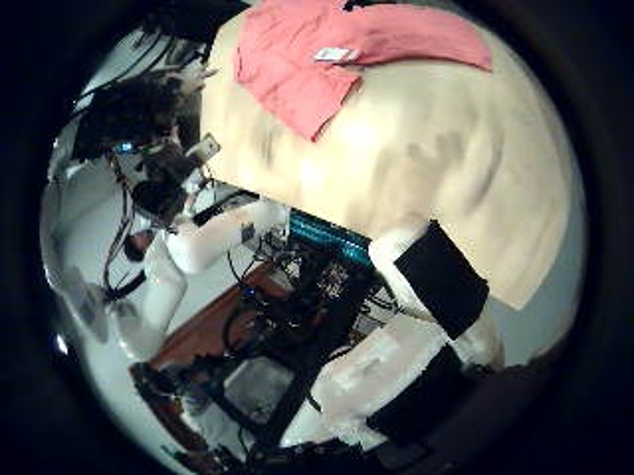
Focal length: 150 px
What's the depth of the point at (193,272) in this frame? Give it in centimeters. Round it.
I'd say 26 cm.

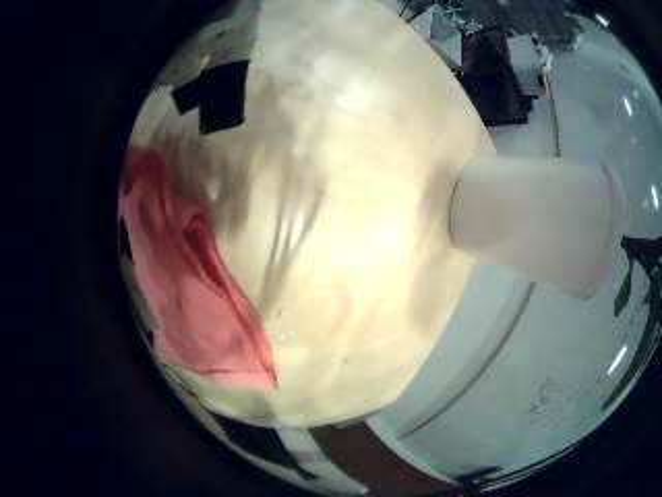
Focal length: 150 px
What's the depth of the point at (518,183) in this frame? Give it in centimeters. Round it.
I'd say 14 cm.

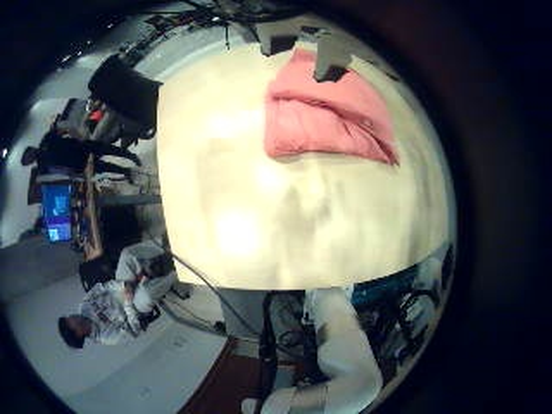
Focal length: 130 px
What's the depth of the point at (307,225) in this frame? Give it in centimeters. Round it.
I'd say 22 cm.

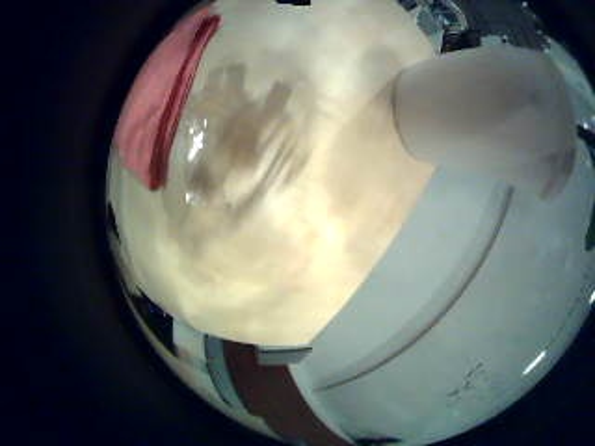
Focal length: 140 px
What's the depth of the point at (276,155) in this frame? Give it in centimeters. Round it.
I'd say 12 cm.

